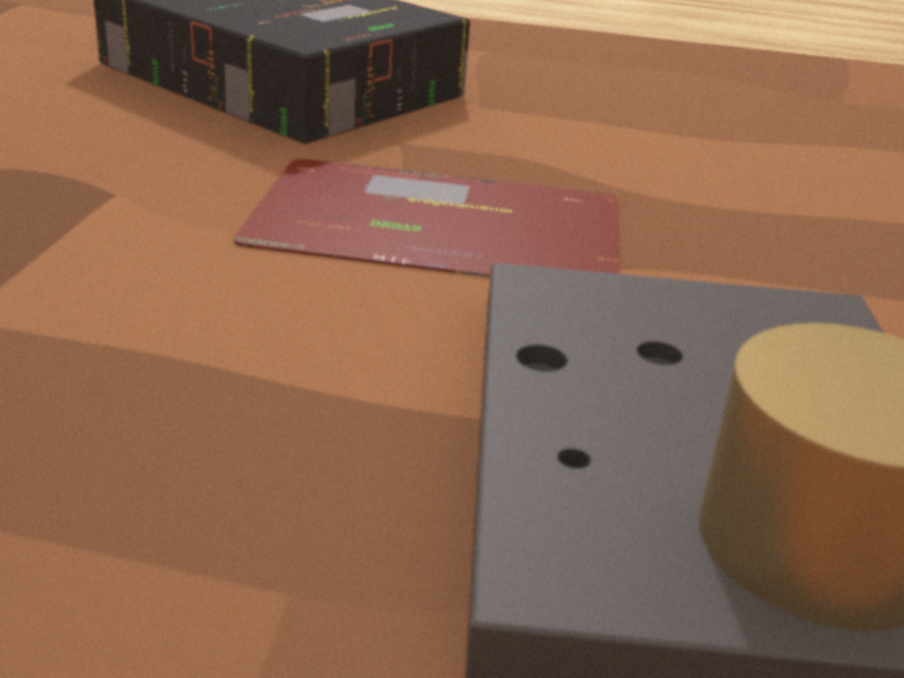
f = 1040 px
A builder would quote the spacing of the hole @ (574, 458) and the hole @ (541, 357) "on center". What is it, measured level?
2.8 centimeters.
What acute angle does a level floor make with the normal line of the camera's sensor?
30°.
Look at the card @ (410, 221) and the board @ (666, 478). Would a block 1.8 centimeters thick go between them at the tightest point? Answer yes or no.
No.
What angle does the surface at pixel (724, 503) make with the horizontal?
90°.
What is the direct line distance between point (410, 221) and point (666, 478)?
11.2 centimeters.
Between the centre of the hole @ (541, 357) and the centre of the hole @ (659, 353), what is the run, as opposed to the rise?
2.2 centimeters.
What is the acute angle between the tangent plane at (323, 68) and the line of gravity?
0°.
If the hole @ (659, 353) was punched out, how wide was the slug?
0.8 centimeters.
